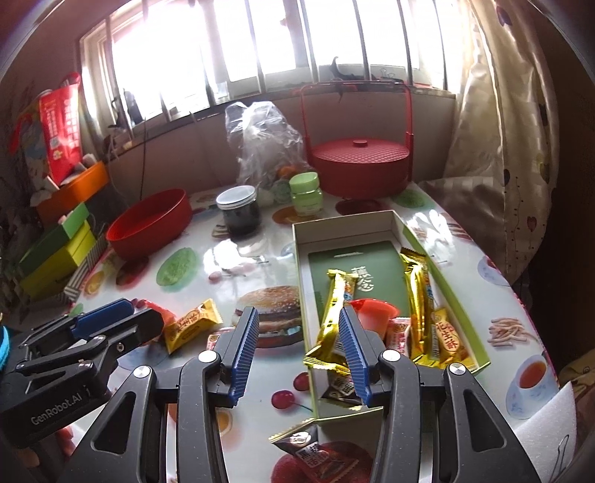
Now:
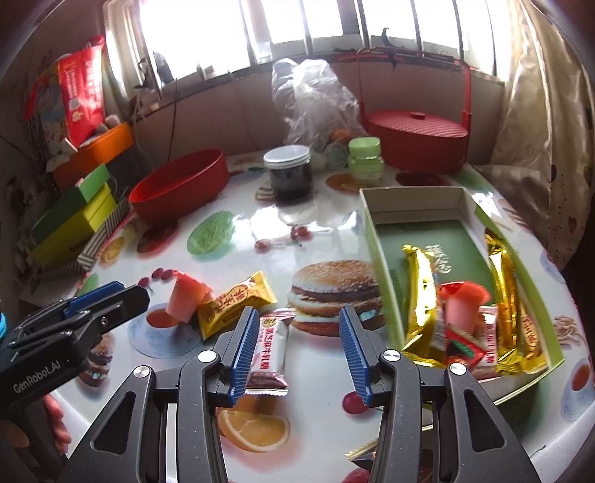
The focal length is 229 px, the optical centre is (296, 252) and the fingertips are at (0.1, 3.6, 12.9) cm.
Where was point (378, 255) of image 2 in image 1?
[300, 281]
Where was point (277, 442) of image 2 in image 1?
[223, 431]
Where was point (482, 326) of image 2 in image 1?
[395, 335]
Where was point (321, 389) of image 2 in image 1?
[255, 390]
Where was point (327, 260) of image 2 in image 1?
[265, 287]
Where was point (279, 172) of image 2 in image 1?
[229, 212]
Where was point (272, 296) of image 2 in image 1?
[218, 318]
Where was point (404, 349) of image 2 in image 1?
[308, 357]
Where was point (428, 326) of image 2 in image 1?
[330, 337]
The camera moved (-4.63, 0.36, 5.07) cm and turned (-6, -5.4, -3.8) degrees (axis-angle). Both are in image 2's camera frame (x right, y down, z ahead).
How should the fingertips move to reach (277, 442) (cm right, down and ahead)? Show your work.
Same point in image 1: (223, 431)
Lens distortion: too large to triangulate
Depth ≈ 12.0 cm
Right of the camera ≈ -1.3 cm
Down from the camera ≈ 13.4 cm
Offset = (right, down, depth) - fingertips = (-1.3, 13.4, 12.0) - (0.1, 3.6, 12.9) = (-1.4, 9.8, -0.9) cm
Would the fingertips close on that exact spot? no
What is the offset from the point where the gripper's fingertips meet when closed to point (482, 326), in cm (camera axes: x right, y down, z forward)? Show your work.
Same point in image 1: (395, 335)
Lens distortion: too large to triangulate
Depth ≈ 12.7 cm
Right of the camera ≈ 14.4 cm
Down from the camera ≈ 5.7 cm
Offset = (right, down, depth) - fingertips = (14.4, 5.7, 12.7) - (0.1, 3.6, 12.9) = (14.3, 2.1, -0.2) cm
Would the fingertips close on that exact spot? no
